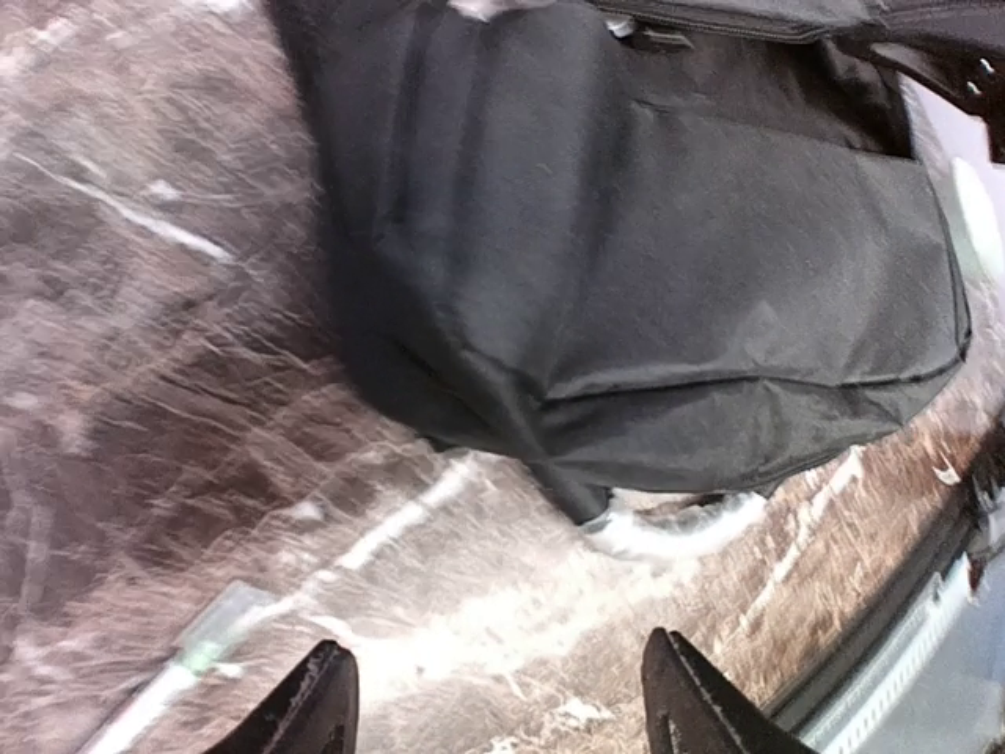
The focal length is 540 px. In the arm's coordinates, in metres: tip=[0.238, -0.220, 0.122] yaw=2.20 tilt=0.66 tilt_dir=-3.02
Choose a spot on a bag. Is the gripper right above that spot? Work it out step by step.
Bag: pixel (660, 267)
Where the gripper would land: (398, 563)
Gap right in the image ~ 0.064 m
Gap up in the image ~ 0.095 m
Image right, in the arm's axes = (cos(yaw), sin(yaw)) = (cos(2.20), sin(2.20)) = (-0.589, 0.808)
Image up, in the arm's axes = (-sin(yaw), cos(yaw)) = (-0.808, -0.589)
Move = gap right * image right + gap up * image up = 0.064 * (-0.589, 0.808) + 0.095 * (-0.808, -0.589) = (-0.114, -0.004) m
Goal = tip + move = (0.238, -0.220) + (-0.114, -0.004) = (0.124, -0.224) m
Length of the move = sqrt((-0.114)**2 + (-0.004)**2) = 0.114 m
Lined up (within 0.02 m)? 0.114 >= 0.02, so no
